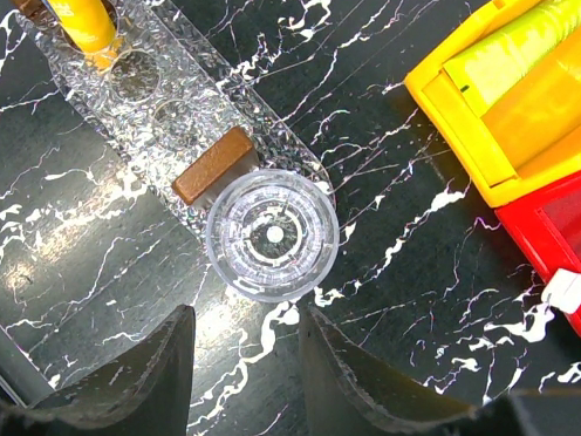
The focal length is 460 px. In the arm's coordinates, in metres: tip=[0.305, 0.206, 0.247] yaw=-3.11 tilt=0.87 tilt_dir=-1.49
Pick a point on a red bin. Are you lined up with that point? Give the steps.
Red bin: pixel (542, 222)
Going straight down, the gripper lands at: (263, 289)
Gap right in the image ≈ 0.197 m
Gap up in the image ≈ 0.046 m
Image right, in the arm's axes = (cos(yaw), sin(yaw)) = (cos(-3.11), sin(-3.11)) = (-1.000, -0.032)
Image up, in the arm's axes = (-sin(yaw), cos(yaw)) = (0.032, -1.000)
Move = gap right * image right + gap up * image up = 0.197 * (-1.000, -0.032) + 0.046 * (0.032, -1.000) = (-0.196, -0.052) m
New position = tip + move = (0.305, 0.206) + (-0.196, -0.052) = (0.109, 0.154) m
Length of the move = sqrt((-0.196)^2 + (-0.052)^2) = 0.203 m
Lined up (within 0.02 m)? 0.203 >= 0.02, so no
